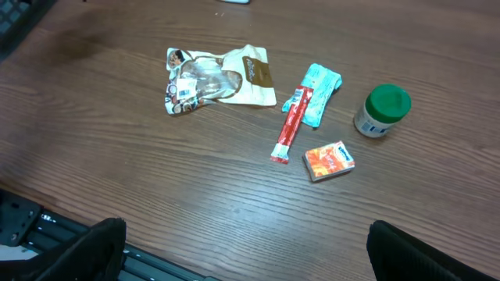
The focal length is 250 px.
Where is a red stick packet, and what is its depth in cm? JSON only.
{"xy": [302, 94], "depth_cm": 49.6}
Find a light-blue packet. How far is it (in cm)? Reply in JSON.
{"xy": [322, 79], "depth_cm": 50.4}
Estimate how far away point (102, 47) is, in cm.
60.4
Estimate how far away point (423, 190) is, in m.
0.433
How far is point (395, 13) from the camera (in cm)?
61.1
